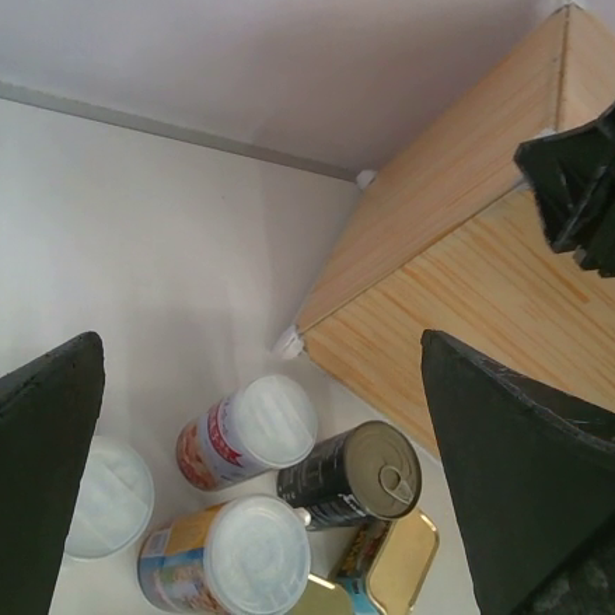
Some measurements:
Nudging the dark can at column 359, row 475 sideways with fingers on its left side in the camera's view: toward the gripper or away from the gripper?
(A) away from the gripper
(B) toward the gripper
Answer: A
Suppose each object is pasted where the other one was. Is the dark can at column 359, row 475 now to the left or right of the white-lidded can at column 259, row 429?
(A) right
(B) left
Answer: B
